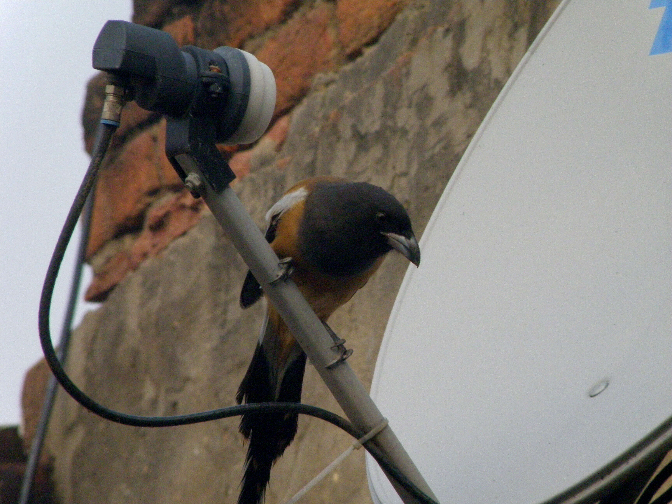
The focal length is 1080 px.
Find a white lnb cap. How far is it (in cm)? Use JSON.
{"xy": [256, 103], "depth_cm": 69.4}
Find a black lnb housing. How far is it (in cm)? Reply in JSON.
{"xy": [189, 78], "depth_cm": 67.0}
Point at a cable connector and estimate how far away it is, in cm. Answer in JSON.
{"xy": [113, 104], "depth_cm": 65.4}
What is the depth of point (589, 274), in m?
0.770
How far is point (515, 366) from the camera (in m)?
0.780
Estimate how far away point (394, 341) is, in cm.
87.7
